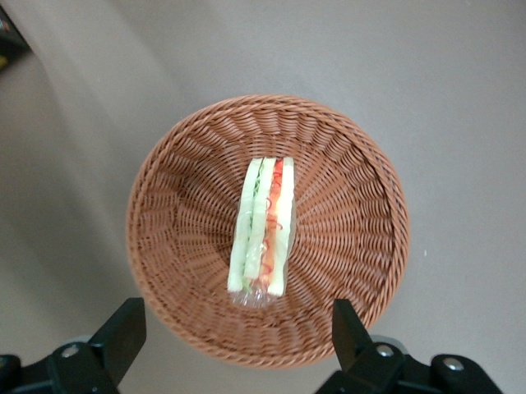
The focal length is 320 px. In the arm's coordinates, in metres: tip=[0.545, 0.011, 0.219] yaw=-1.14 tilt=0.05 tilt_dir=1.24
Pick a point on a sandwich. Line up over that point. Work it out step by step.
Sandwich: pixel (265, 226)
Spot straight below the gripper: (254, 245)
Gap right in the image ~ 0.008 m
Gap up in the image ~ 0.014 m
Image right, in the arm's axes = (cos(yaw), sin(yaw)) = (cos(-1.14), sin(-1.14)) = (0.418, -0.909)
Image up, in the arm's axes = (-sin(yaw), cos(yaw)) = (0.909, 0.418)
Move = gap right * image right + gap up * image up = 0.008 * (0.418, -0.909) + 0.014 * (0.909, 0.418) = (0.016, -0.001) m
New position = tip + move = (0.545, 0.011) + (0.016, -0.001) = (0.561, 0.010) m
Distance to move = sqrt(0.016**2 + (-0.001)**2) = 0.016 m
Lined up to begin with (within 0.02 m)? 0.016 < 0.02, so yes
